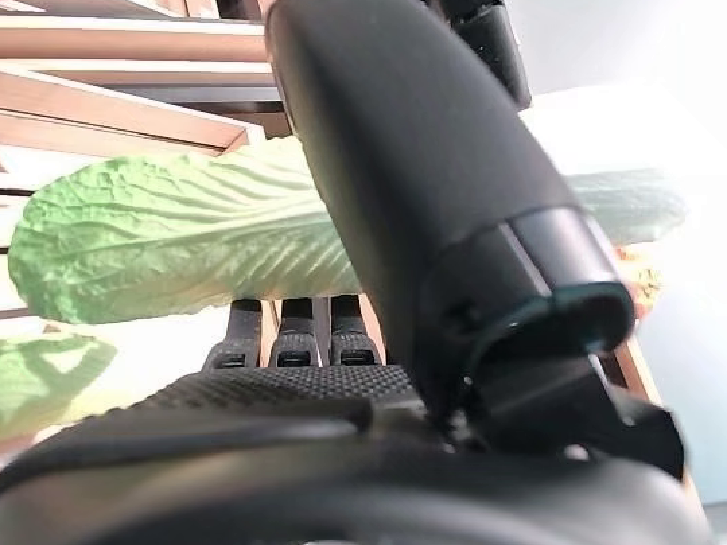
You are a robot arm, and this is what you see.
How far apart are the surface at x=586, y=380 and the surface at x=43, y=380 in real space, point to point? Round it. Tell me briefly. Around 45 cm, point to point.
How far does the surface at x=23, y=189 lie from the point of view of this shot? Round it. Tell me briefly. It's roughly 46 cm from the lens.
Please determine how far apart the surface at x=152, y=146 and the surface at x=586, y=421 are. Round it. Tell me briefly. Roughly 63 cm in a straight line.
